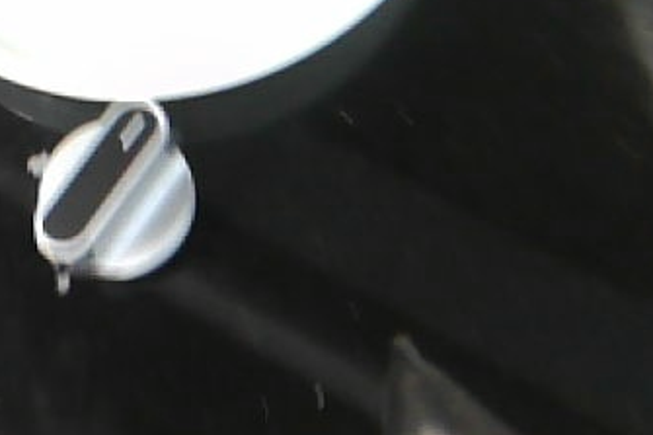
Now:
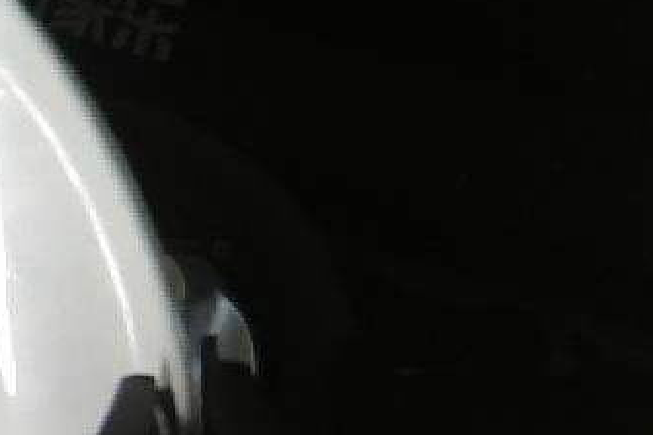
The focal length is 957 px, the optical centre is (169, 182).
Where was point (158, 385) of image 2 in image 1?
on the gripper
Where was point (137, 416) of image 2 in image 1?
on the gripper
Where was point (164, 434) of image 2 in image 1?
on the gripper
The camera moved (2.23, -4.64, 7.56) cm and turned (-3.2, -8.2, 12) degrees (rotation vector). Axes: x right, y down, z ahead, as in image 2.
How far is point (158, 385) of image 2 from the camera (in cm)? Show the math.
Same point in image 1: it moves with the camera, so can't triangulate
Estimated depth ~ 10.7 cm
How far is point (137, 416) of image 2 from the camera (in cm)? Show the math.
Same point in image 1: it moves with the camera, so can't triangulate
Estimated depth ~ 9.9 cm
